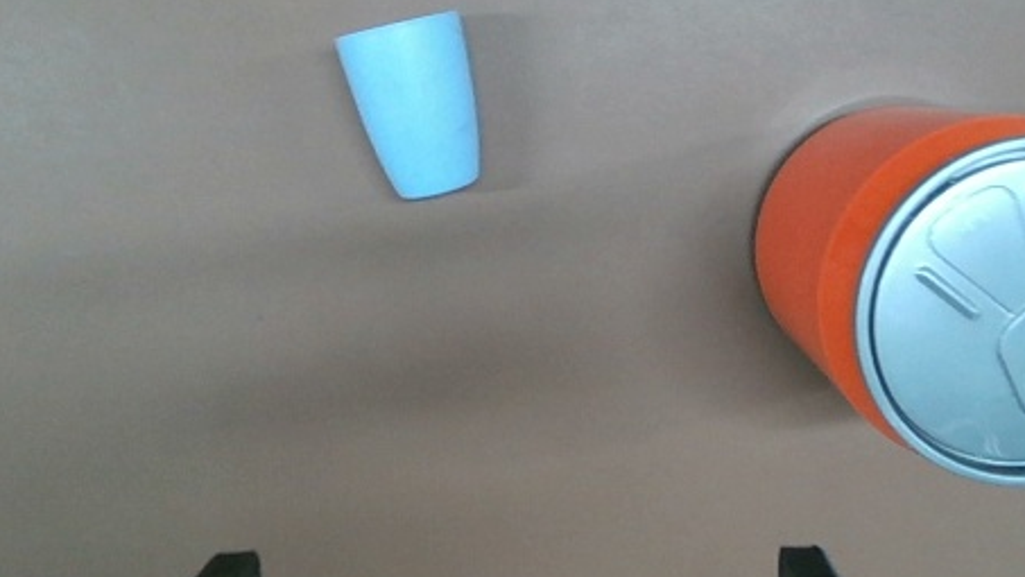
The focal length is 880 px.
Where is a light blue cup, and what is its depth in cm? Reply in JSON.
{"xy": [406, 69], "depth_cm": 51.9}
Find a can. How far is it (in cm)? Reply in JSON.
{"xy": [994, 279], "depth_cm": 39.5}
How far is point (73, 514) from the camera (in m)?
0.65
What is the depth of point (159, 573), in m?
0.66
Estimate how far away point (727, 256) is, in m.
0.61
